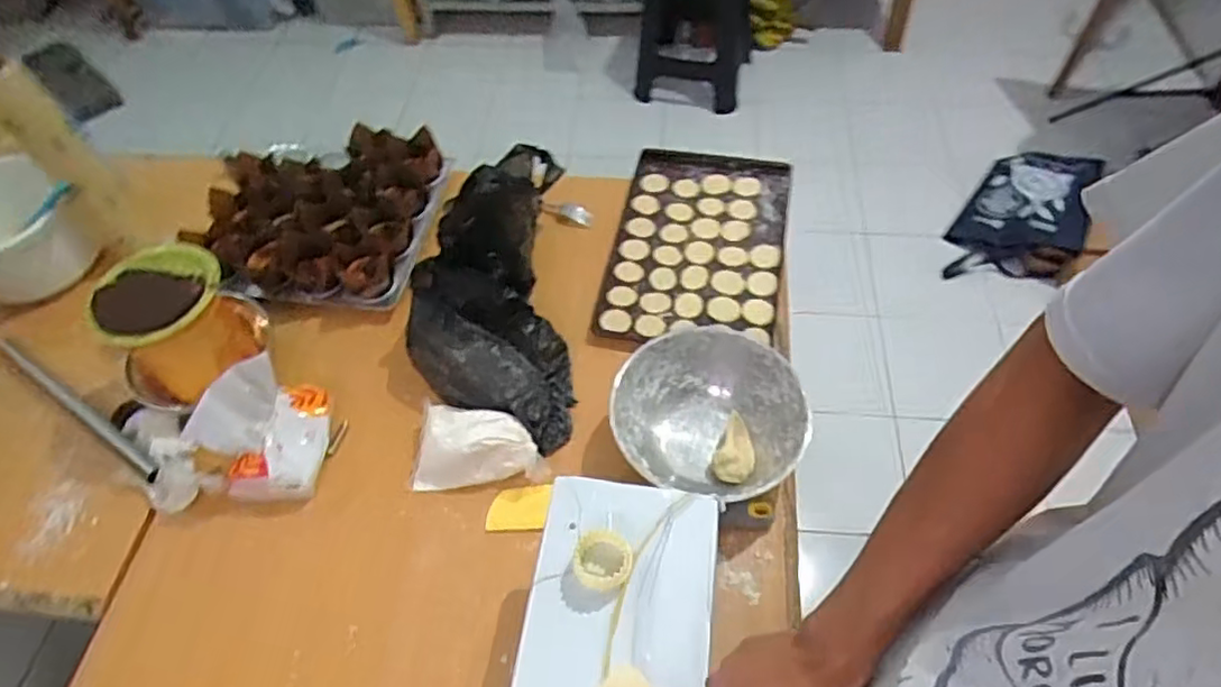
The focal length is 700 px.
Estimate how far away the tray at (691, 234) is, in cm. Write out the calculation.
Edge pixels: (608, 257), (785, 256)
Physical size parallel to the image plane ~ 25.8 cm
Size in pixels = sqrt((785 - 608)**2 + (257 - 256)**2) = 177 px
Depth = focal length * physical size / size in pixels = 700 * 25.8 / 177 = 102.0 cm
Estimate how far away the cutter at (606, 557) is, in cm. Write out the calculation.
Edge pixels: (602, 529), (602, 592)
Physical size parallel to the image plane ~ 5.5 cm
Size in pixels = 592 - 529 = 63 px
Depth = focal length * physical size / size in pixels = 700 * 5.5 / 63 = 61.1 cm
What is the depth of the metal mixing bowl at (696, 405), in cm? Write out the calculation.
Edge pixels: (609, 416), (812, 417)
Physical size parallel to the image plane ~ 23.5 cm
Size in pixels = sqrt((812 - 609)**2 + (417 - 416)**2) = 203 px
Depth = focal length * physical size / size in pixels = 700 * 23.5 / 203 = 81.0 cm
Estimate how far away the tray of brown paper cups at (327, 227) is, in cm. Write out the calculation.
Edge pixels: (180, 232), (424, 232)
Physical size parallel to the image plane ~ 34.9 cm
Size in pixels = 424 - 180 = 244 px
Depth = focal length * physical size / size in pixels = 700 * 34.9 / 244 = 100.1 cm
